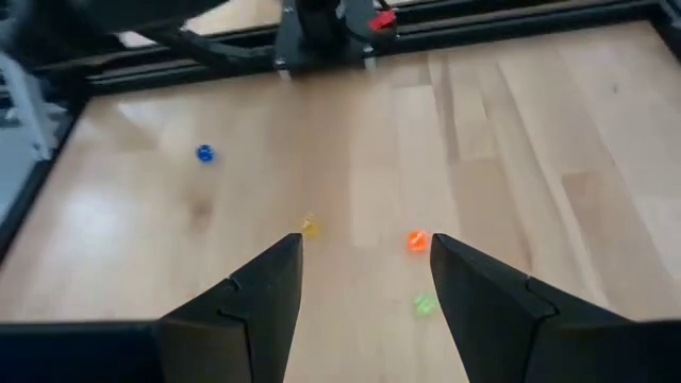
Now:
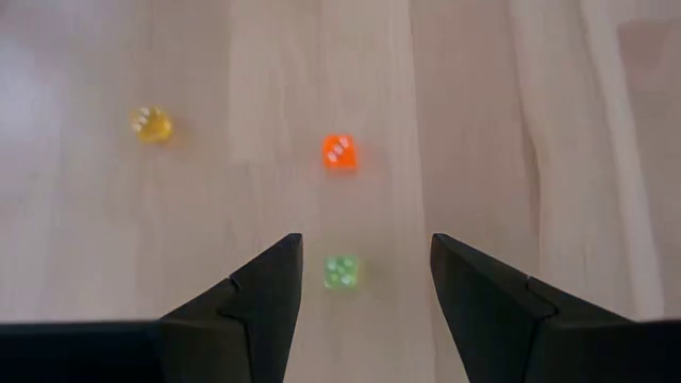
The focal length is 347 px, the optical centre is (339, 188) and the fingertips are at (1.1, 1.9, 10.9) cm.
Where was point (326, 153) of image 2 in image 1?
[410, 240]
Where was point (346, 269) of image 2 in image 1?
[426, 303]
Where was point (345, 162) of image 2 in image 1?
[421, 244]
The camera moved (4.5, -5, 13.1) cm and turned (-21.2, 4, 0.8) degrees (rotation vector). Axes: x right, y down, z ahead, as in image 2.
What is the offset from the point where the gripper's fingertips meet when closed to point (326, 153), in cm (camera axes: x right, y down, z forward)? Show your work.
In image 1: (410, 240)
Lens distortion: small
Without the rotation = (410, 240) rotated by (21.2, -4, -0.8) degrees = (385, 109)
Disparity in x = 385 - 326 = 59 px
Pixels from centre = 385 - 339 = 46 px
Depth = (focal length * move right - pixels from centre * move ahead) / disparity = (347 * 4.5 - 46 * 13.1) / 59 = (1561.5 - 602.6) / 59 = 958.9 / 59 = 16.3 cm
Right of the camera = (x - centre x) * depth / focal length = (326 - 339) * 16.3 / 347 = -0.6 cm
Down from the camera = (y - centre y) * depth / focal length = (153 - 188) * 16.3 / 347 = -1.6 cm
From the fingertips = (right, down, depth) - fingertips = (-0.6, -1.6, 16.3) - (1.1, 1.9, 10.9) = (-1.7, -3.5, 5.4) cm
Between the fingers? no
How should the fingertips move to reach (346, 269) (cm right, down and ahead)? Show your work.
In image 1: (426, 303)
Lens distortion: small
Without the rotation = (426, 303) rotated by (21.2, -4, -0.8) degrees = (397, 169)
Disparity in y = 169 - 269 = -100 px
Pixels from centre = 169 - 188 = -19 px
Depth = (focal length * move down - pixels from centre * move ahead) / disparity = (347 * (-5) - (-19) * 13.1) / (-100) = (-1735 - (-248.9)) / (-100) = -1486.1 / (-100) = 14.9 cm
Right of the camera = (x - centre x) * depth / focal length = (346 - 339) * 14.9 / 347 = 0.3 cm
Down from the camera = (y - centre y) * depth / focal length = (269 - 188) * 14.9 / 347 = 3.5 cm
From the fingertips = (right, down, depth) - fingertips = (0.3, 3.5, 14.9) - (1.1, 1.9, 10.9) = (-0.8, 1.6, 4.0) cm
Between the fingers? no
